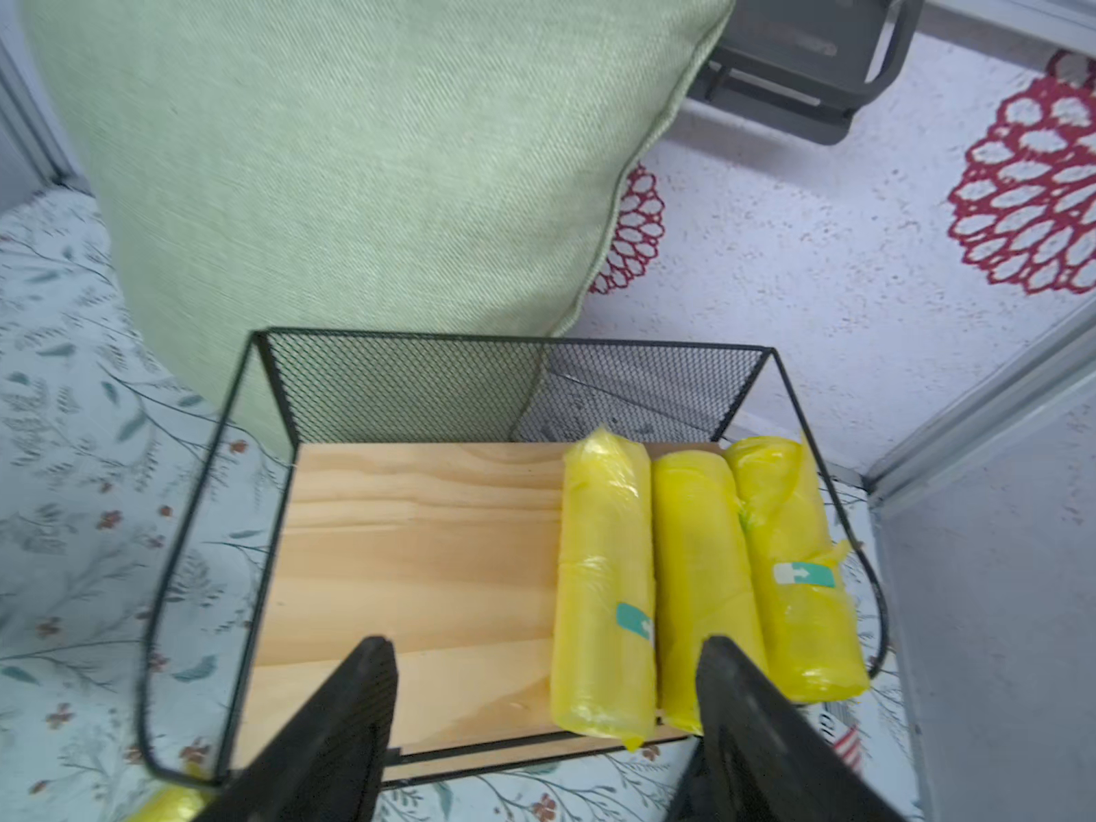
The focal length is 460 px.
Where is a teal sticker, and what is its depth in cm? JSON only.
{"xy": [790, 572], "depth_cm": 23.6}
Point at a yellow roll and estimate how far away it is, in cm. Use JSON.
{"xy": [602, 663], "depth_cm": 19.5}
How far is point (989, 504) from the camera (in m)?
0.47
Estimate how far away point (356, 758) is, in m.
0.07
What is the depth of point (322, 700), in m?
0.07
